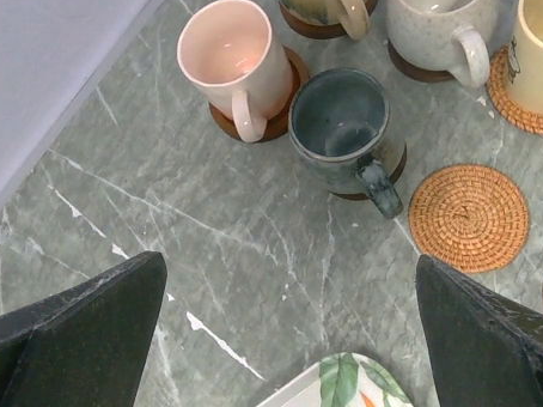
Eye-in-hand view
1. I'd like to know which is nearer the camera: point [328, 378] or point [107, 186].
point [328, 378]
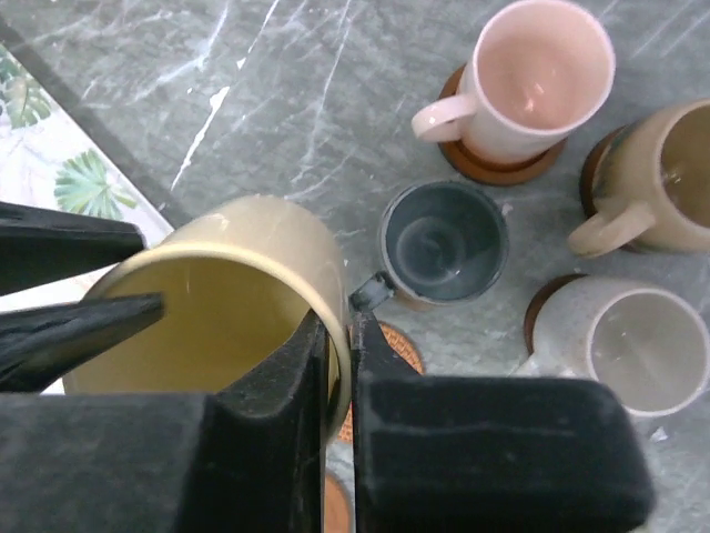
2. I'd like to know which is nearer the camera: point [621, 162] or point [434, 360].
point [621, 162]
